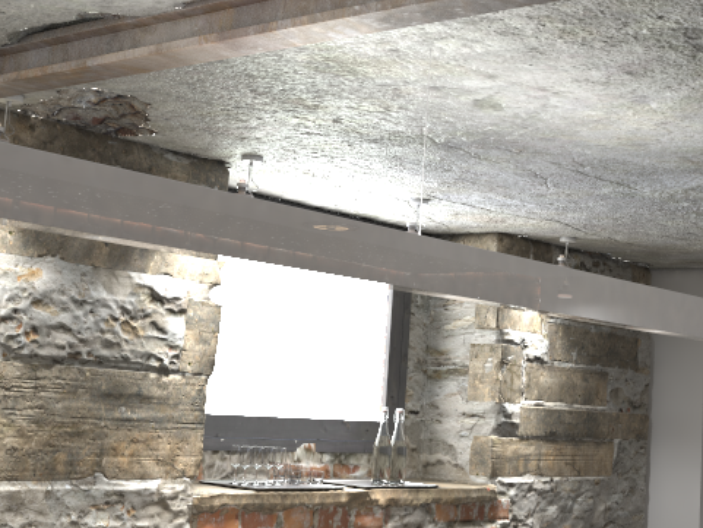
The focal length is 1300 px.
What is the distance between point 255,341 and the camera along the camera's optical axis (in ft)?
16.3

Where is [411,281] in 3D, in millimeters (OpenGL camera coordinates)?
(122, -35, -2640)

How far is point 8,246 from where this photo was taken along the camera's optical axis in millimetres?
3714

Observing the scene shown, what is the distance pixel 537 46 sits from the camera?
2682mm

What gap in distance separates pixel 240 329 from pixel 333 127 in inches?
57.8

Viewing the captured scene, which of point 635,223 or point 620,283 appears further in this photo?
point 635,223

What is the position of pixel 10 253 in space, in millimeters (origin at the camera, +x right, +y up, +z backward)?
(-968, 30, -3726)

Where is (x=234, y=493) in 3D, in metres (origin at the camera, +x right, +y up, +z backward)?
(-0.38, -0.76, -4.32)

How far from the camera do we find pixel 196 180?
4246mm

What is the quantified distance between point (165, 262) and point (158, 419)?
0.49 meters

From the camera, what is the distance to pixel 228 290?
4.88 metres

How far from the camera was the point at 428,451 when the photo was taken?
18.6ft

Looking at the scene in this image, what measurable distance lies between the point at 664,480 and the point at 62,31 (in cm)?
446

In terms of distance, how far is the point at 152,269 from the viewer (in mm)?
4105

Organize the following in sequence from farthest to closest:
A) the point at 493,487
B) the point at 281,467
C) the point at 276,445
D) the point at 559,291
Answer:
the point at 493,487 > the point at 276,445 > the point at 281,467 > the point at 559,291

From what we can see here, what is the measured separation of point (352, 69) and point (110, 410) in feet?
4.97

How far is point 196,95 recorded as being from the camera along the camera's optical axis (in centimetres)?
337

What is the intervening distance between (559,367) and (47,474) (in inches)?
108

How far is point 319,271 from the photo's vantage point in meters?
2.44

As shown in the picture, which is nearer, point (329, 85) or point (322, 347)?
point (329, 85)

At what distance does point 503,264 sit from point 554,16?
0.63m

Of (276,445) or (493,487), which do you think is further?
(493,487)

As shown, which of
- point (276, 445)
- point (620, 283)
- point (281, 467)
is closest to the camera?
point (620, 283)
